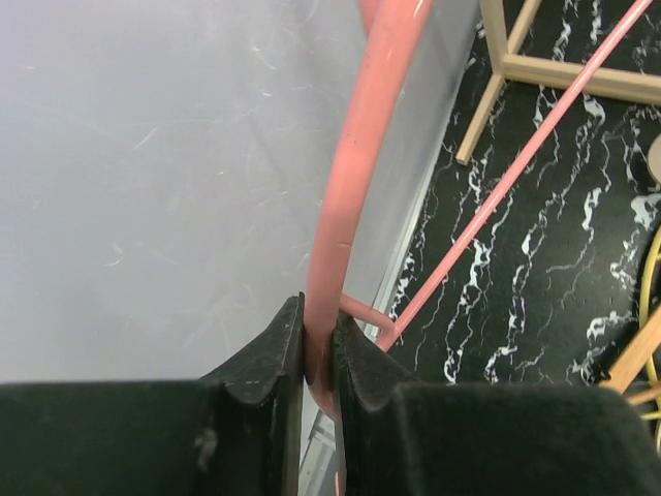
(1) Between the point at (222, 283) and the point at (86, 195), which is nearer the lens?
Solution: The point at (86, 195)
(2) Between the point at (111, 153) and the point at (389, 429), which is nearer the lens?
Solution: The point at (389, 429)
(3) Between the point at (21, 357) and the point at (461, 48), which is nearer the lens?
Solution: The point at (21, 357)
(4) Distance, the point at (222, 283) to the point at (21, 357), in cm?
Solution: 14.9 centimetres
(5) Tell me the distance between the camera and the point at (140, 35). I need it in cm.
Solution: 22.2 centimetres
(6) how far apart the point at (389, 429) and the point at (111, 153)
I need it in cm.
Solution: 24.6 centimetres
